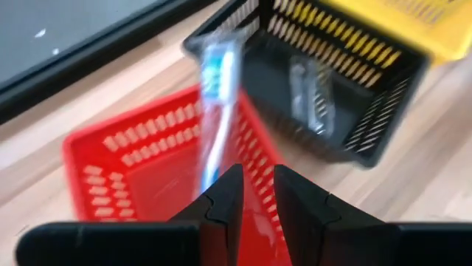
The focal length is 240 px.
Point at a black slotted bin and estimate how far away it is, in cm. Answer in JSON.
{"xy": [379, 66], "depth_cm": 20.1}
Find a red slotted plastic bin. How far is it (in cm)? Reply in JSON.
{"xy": [131, 154], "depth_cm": 17.6}
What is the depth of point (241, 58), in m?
0.232
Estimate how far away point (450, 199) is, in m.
0.188
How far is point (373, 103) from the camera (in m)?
0.208
